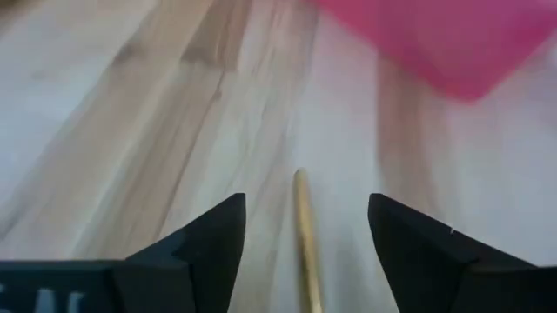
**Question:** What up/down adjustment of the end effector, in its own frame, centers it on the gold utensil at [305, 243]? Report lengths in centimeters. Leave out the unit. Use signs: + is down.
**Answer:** 2.6

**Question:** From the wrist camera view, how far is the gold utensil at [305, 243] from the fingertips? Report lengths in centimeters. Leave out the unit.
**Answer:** 2.8

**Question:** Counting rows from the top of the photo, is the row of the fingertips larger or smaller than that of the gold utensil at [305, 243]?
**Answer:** smaller

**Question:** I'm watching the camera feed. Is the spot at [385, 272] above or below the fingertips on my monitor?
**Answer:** below

